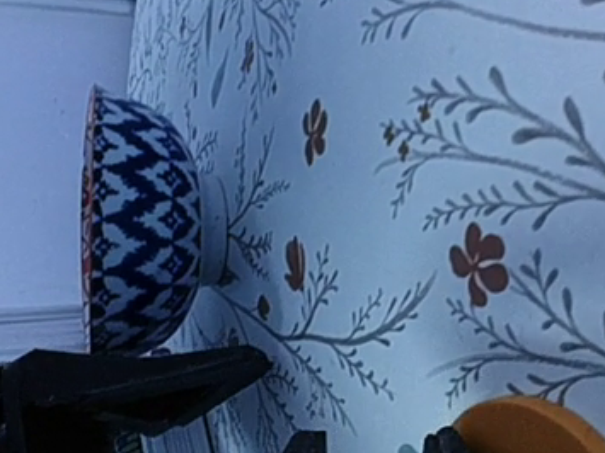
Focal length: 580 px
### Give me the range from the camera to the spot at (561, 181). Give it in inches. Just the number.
3.1

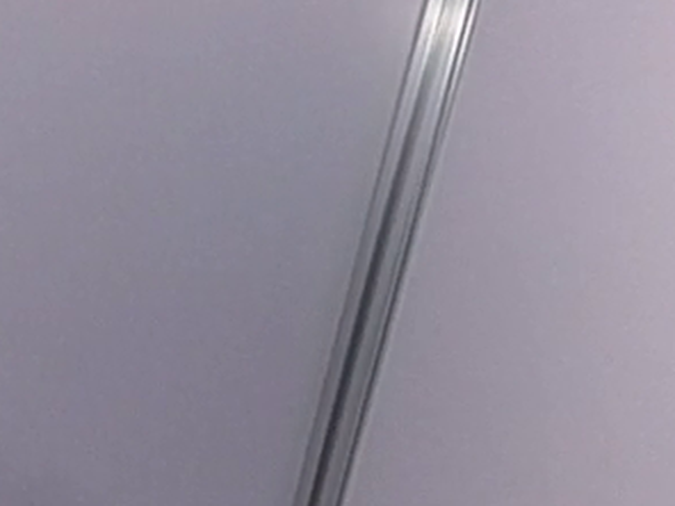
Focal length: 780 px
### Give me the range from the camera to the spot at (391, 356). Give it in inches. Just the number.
22.7

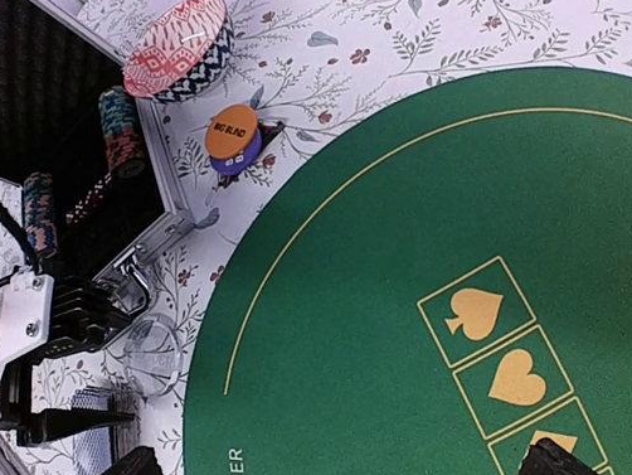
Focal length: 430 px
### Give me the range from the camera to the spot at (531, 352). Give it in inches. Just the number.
8.0

